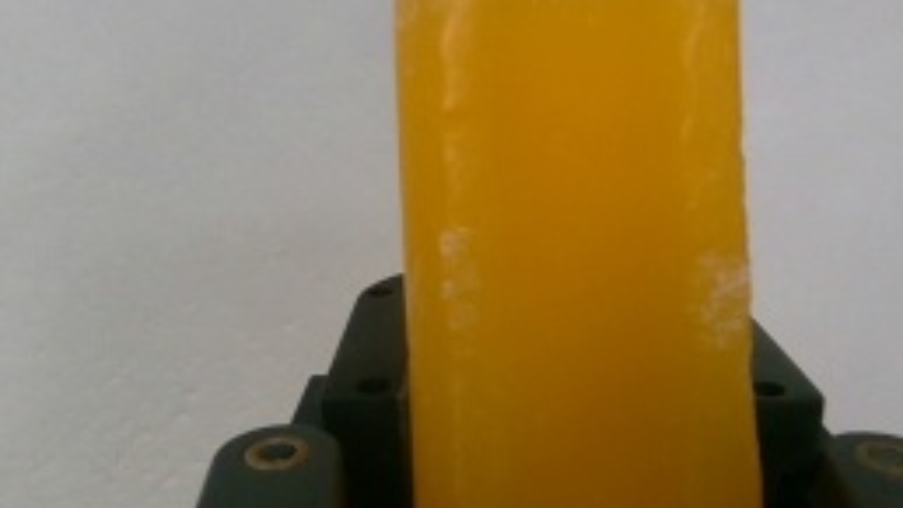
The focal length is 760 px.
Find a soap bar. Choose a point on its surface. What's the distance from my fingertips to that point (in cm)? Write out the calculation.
Where the fingertips would meet: at (523, 324), depth: about 10.8 cm
Soap bar: at (568, 106), depth: about 7.3 cm
Forward = object depth - fingertip depth = 7.3 - 10.8 = -3.5 cm
Right of the fingertips: about 0.3 cm
Down from the fingertips: about -1.9 cm
Total distance = sqrt(forward^2 + right^2 + down^2) = sqrt((-3.5)^2 + 0.3^2 + (-1.9)^2) = 4.0 cm
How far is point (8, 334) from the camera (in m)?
0.153
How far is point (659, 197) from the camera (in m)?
0.073
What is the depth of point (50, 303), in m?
0.155
